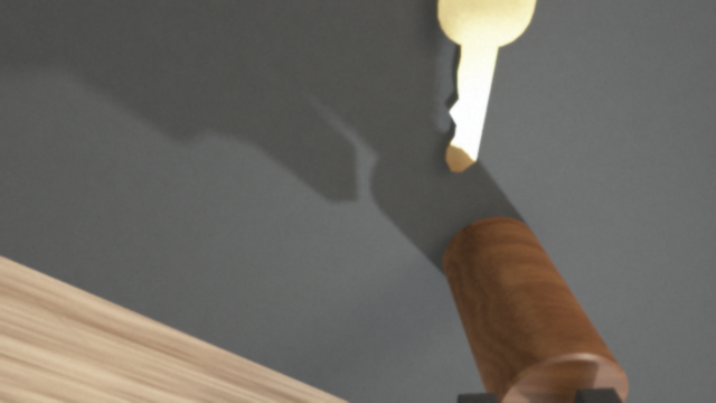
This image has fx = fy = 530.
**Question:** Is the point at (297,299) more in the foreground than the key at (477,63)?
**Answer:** No.

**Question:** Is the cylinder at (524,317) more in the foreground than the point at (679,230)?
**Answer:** Yes.

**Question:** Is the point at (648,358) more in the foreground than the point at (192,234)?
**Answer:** No.

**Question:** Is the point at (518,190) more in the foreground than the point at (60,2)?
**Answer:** No.

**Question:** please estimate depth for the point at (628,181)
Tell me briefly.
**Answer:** 14.7 centimeters.

